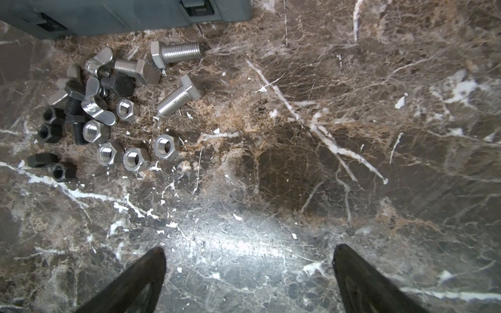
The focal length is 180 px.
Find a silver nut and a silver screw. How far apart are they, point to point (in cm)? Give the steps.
Silver nut: pixel (136, 157), depth ≈ 20.4 cm
Silver screw: pixel (190, 90), depth ≈ 17.2 cm
Offset in the image plane ≈ 9.5 cm
Depth offset = 20.4 − 17.2 = 3.2 cm
Straight-line distance = √(offset in the image plane² + depth offset²) = √(9.5² + 3.2²) = 10.0 cm
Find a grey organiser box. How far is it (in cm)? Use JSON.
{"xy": [47, 18], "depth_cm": 19.5}
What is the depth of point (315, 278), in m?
0.163
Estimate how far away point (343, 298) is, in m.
0.088
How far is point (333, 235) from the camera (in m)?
0.162
